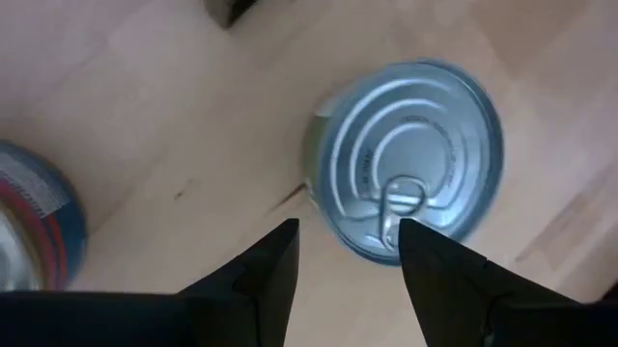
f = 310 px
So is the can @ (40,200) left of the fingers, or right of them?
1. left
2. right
1. left
